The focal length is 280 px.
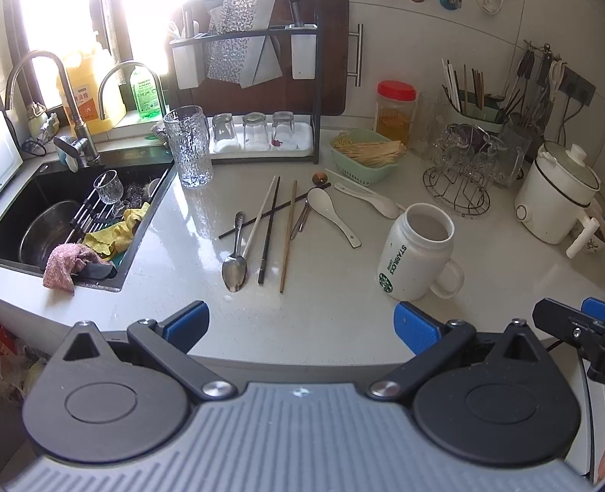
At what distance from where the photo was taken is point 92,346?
0.240 ft

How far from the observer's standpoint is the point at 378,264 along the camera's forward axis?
0.409 meters

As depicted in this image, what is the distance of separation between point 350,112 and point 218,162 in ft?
1.169

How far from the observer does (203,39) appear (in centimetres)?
38.2

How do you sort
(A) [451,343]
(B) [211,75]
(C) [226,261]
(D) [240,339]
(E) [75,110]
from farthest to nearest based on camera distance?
(E) [75,110] → (B) [211,75] → (C) [226,261] → (D) [240,339] → (A) [451,343]

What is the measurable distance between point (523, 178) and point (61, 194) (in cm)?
146.7

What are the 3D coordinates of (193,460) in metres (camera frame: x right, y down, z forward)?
(-0.019, 0.038, 0.037)

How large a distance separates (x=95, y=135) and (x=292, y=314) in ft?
2.784

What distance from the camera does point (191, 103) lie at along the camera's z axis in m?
0.550

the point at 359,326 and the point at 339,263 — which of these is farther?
the point at 339,263

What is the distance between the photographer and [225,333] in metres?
0.359

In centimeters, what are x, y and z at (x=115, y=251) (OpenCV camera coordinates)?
(-40.6, 1.5, 52.6)

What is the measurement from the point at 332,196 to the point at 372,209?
79 mm

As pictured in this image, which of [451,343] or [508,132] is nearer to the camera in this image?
[451,343]

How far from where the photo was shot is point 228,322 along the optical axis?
0.370 m

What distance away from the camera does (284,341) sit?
1.166 ft

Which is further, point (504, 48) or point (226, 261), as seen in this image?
point (504, 48)

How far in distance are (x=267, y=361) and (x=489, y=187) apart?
0.585m

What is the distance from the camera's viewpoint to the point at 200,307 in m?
0.126

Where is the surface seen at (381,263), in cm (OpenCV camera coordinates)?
(11.1, 2.4, 38.9)

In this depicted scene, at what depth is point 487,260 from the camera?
442 millimetres

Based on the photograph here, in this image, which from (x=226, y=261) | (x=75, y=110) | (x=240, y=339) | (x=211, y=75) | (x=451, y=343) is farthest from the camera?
(x=75, y=110)

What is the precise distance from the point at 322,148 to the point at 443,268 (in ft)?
1.399
